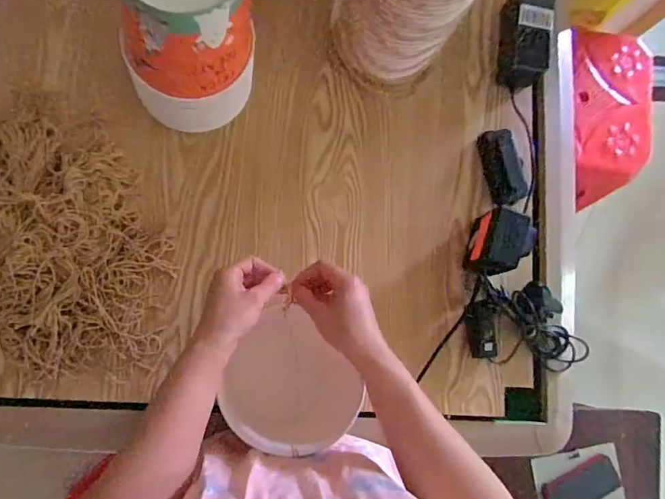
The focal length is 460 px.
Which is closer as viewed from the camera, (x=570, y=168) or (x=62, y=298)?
(x=62, y=298)

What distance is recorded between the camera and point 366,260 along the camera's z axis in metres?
0.677

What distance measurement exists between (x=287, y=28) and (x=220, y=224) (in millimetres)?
288

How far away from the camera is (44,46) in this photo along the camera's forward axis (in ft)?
2.048

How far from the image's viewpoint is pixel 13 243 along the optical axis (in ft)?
1.682

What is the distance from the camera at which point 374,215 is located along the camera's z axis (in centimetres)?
70.0

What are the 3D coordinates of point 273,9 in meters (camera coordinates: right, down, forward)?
(-0.085, -0.326, 0.666)

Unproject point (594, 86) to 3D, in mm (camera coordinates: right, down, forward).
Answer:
(502, -311, 1035)

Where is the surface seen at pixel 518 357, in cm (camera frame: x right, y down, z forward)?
(26.1, 15.6, 69.5)

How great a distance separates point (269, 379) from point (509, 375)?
13.68 inches

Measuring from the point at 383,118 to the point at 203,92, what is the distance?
0.283 metres

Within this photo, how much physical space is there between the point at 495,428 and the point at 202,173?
56.0 cm

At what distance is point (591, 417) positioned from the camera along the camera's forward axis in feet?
3.512

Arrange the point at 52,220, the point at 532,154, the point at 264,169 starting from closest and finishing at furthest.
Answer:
the point at 52,220 → the point at 264,169 → the point at 532,154

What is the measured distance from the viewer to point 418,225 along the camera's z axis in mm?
709

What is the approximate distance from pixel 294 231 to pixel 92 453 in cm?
40.7

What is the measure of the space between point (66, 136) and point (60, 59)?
0.410ft

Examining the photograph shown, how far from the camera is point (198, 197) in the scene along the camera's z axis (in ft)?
2.109

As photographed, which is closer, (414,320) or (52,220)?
(52,220)

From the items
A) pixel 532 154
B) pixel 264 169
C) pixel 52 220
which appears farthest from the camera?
pixel 532 154

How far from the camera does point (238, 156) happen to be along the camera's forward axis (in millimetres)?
673

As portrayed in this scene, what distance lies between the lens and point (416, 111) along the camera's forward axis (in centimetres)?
75.1

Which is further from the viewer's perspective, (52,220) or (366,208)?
(366,208)
